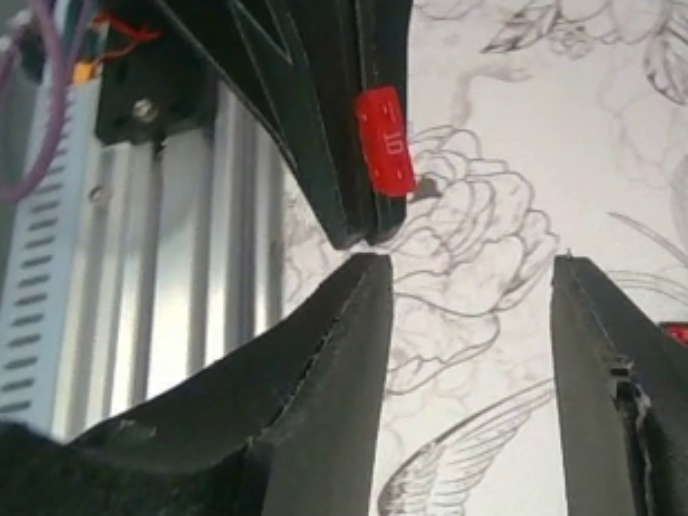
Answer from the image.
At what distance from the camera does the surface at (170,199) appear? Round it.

About 19 in

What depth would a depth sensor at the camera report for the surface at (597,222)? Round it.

About 15 in

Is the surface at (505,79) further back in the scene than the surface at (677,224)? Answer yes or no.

Yes

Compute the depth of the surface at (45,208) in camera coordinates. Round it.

About 20 in

